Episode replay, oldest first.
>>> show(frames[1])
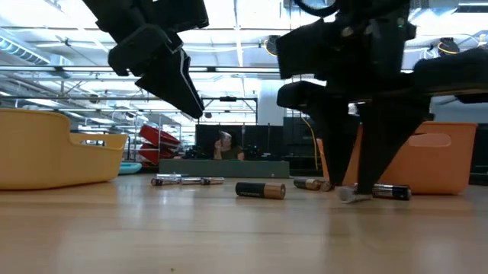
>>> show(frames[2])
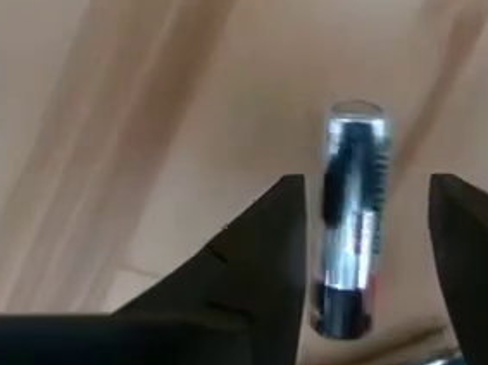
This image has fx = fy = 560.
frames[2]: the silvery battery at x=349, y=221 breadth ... 0.4 in.
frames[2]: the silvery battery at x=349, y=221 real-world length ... 1.9 in.
